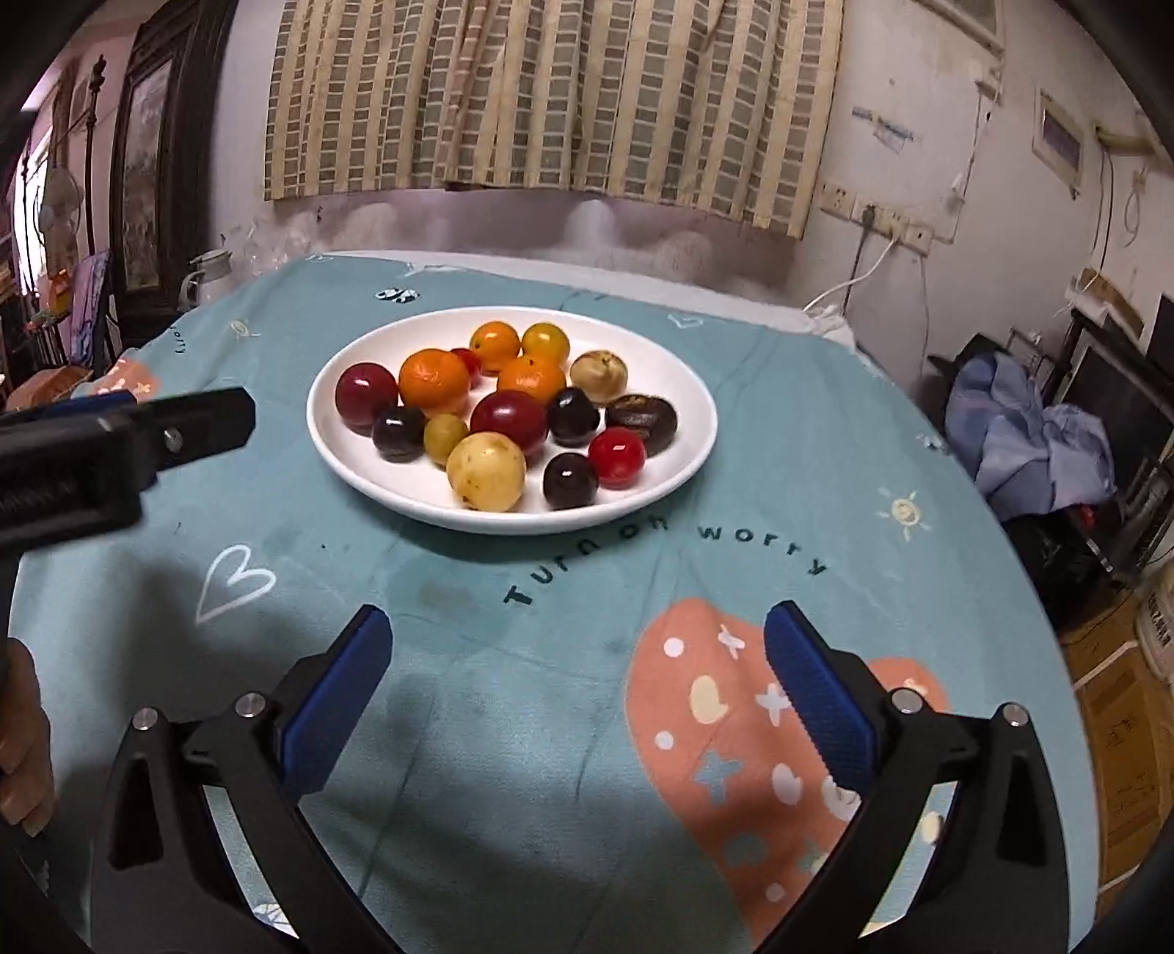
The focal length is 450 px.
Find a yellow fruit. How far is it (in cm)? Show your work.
Position in the image: (487, 472)
Edge pixels: (445, 468), (526, 475)
Size in pixels = sqrt((526 - 445)^2 + (475 - 468)^2) = 81 px
Physical size ≈ 3.7 cm
Depth = focal length * physical size / size in pixels = 450 * 3.7 / 81 = 20.6 cm
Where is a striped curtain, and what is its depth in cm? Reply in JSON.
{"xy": [550, 96], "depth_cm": 68.8}
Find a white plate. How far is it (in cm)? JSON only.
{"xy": [696, 433], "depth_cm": 26.2}
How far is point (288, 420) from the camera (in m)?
0.264
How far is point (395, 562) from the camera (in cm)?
19.2
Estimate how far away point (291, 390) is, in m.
0.292
